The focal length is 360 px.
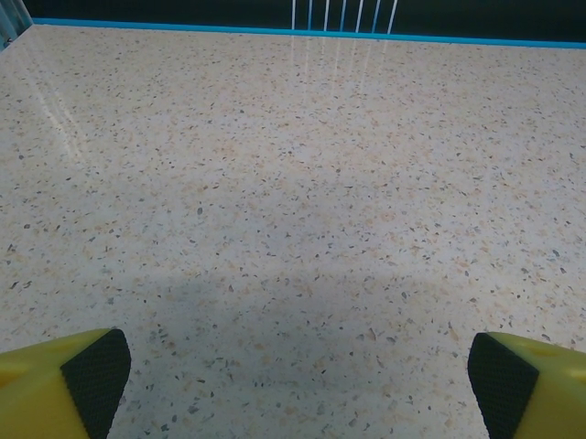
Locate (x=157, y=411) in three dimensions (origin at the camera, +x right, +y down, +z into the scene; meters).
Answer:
(-0.057, 0.081, 0.149)

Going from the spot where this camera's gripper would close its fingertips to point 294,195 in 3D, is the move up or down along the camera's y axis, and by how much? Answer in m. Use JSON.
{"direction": "up", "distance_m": 0.050}

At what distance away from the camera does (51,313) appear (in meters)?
0.174

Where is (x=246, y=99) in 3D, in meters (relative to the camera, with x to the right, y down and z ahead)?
(-0.039, -0.101, 0.299)

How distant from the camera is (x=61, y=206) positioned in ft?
0.718

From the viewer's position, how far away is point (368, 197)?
231 millimetres

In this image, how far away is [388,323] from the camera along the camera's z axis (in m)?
0.177

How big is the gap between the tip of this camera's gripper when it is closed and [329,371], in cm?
7.8

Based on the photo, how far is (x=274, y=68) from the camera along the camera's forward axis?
0.334 metres

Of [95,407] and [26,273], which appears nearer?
[95,407]

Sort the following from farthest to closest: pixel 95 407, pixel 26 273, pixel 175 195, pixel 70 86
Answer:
pixel 70 86 > pixel 175 195 > pixel 26 273 > pixel 95 407

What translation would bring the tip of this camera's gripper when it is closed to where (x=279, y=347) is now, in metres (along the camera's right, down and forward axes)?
(-0.008, 0.026, 0.074)

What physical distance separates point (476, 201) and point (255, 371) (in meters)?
0.173

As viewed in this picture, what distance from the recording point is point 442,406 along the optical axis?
0.501ft

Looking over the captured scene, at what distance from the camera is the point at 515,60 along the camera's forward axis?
0.359 meters

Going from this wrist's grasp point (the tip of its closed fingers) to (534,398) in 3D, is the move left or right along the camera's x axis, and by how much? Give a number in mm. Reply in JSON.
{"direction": "right", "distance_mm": 46}

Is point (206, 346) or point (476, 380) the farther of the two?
point (206, 346)

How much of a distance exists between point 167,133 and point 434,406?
241 millimetres

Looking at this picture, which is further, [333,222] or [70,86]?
[70,86]

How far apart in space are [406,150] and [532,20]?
0.289m

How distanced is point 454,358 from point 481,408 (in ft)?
0.278

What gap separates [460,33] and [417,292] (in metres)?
0.365

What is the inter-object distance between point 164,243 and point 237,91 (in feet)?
0.534

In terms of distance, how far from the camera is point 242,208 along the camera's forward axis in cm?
22.2

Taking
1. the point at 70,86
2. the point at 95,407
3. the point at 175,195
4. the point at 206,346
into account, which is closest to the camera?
the point at 95,407

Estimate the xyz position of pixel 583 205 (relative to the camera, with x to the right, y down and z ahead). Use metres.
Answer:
(0.191, -0.009, 0.232)

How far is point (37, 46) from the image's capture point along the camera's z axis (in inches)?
13.80
